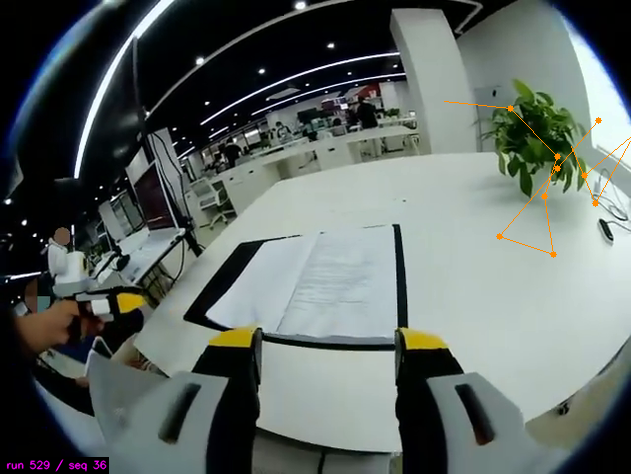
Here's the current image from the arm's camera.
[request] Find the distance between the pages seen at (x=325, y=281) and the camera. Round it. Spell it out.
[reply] thirty-eight centimetres
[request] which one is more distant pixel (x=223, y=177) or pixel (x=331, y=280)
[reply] pixel (x=223, y=177)
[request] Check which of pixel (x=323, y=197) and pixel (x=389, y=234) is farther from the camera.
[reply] pixel (x=323, y=197)
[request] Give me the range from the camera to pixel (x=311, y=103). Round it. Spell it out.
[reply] five hundred thirty-eight centimetres
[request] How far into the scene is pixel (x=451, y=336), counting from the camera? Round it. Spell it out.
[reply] twenty-two centimetres
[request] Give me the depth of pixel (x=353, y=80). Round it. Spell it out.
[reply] four hundred eighty-nine centimetres
